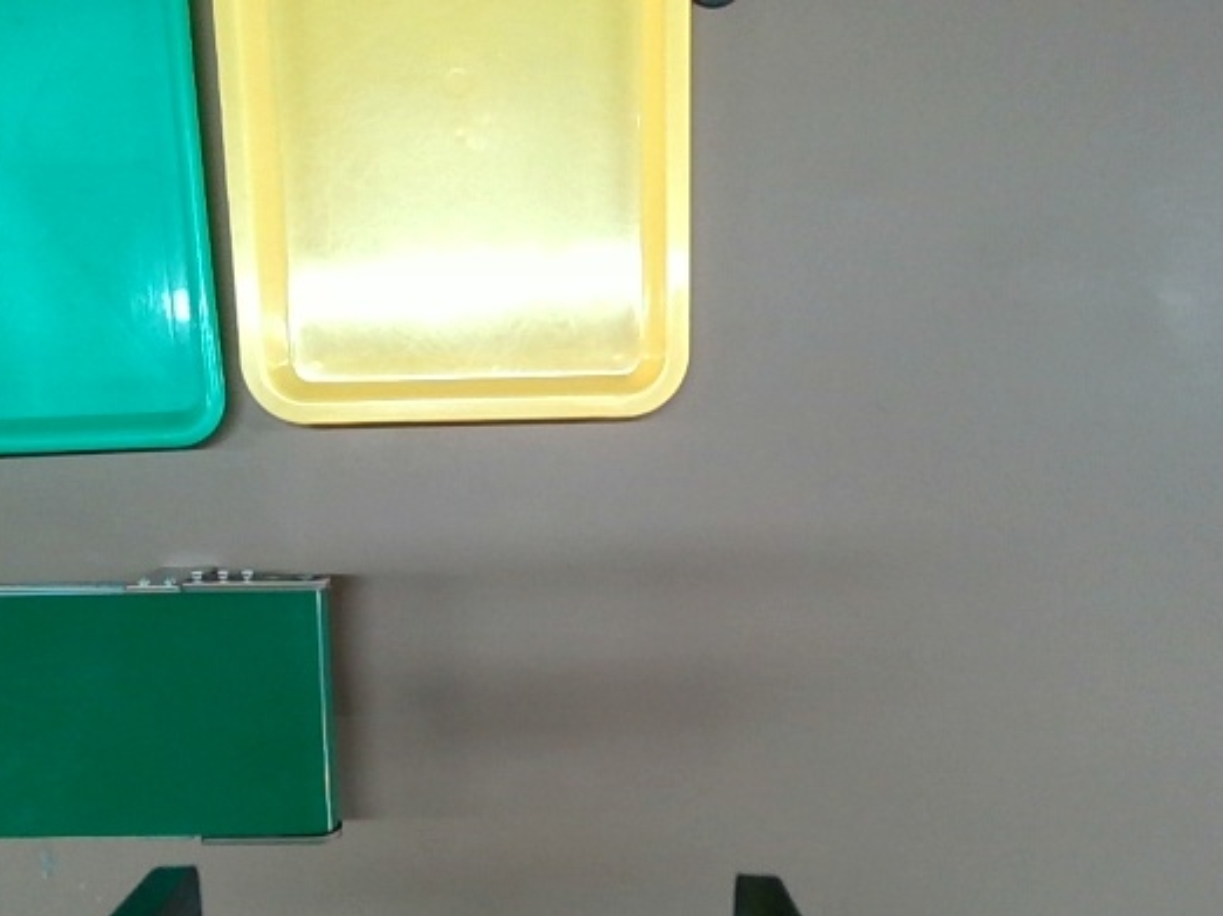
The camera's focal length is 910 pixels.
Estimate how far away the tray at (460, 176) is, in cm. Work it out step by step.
True size ≈ 26.5 cm
Opposite edges: (230, 212), (687, 212)
Apparent size = 687 − 230 = 457 px
Distance from the camera = focal length × true size / apparent size = 910 × 26.5 / 457 = 52.8 cm
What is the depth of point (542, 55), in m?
0.528
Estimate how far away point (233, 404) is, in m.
0.562
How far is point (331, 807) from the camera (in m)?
0.544
